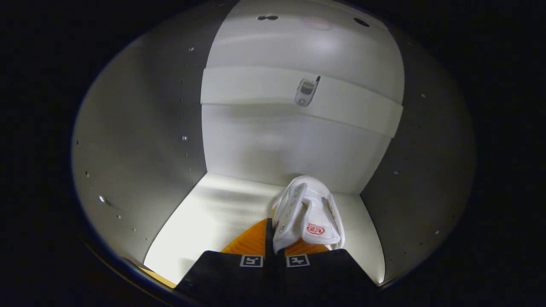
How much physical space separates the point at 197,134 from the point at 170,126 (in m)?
0.073

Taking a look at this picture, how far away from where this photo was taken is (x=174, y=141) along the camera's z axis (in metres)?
0.156

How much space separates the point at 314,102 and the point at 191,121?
0.191 metres

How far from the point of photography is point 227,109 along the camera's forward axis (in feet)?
0.647

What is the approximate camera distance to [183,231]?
130 millimetres

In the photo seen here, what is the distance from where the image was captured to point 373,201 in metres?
0.212

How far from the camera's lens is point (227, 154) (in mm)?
243

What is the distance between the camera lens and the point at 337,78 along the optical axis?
155 millimetres

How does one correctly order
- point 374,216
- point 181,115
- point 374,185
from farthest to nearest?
point 374,185 > point 374,216 > point 181,115

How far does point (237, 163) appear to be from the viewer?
252 millimetres

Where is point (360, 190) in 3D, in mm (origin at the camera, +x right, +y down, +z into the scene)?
(185, 79, 262)

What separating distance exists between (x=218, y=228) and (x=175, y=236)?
0.216 feet

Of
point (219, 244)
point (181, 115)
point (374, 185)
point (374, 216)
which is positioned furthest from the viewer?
point (374, 185)

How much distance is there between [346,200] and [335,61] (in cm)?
28.5

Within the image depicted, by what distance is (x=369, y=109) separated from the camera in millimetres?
172

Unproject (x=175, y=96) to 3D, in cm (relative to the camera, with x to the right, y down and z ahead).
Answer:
(-13.1, -9.3, 12.8)

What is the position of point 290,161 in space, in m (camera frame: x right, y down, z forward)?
(0.024, 0.005, 0.239)

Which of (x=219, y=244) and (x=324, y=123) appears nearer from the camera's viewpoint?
(x=219, y=244)

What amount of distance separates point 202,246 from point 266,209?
121mm

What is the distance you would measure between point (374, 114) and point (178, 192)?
0.344 m

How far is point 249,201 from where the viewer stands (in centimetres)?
21.9

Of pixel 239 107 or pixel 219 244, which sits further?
pixel 239 107

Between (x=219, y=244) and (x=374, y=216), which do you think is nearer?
(x=219, y=244)
